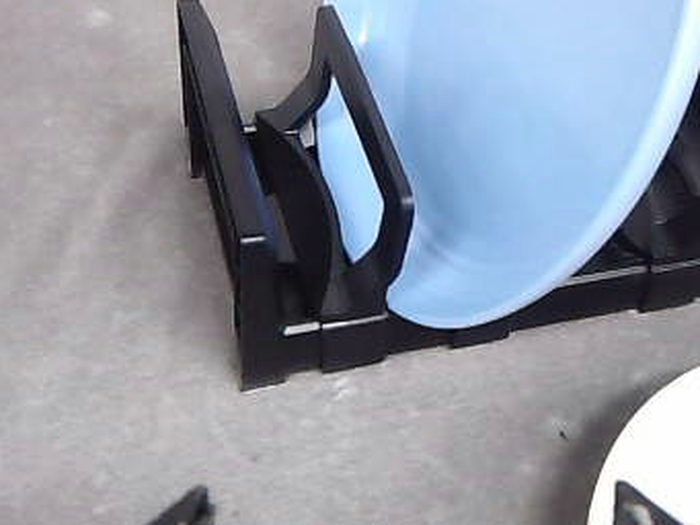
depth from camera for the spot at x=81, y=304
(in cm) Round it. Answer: 35
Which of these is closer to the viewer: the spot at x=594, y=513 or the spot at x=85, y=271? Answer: spot at x=594, y=513
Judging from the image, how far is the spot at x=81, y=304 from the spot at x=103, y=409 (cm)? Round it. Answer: 5
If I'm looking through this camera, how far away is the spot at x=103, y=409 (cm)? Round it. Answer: 33
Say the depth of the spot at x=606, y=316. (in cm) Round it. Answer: 37
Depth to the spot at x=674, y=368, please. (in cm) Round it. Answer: 36
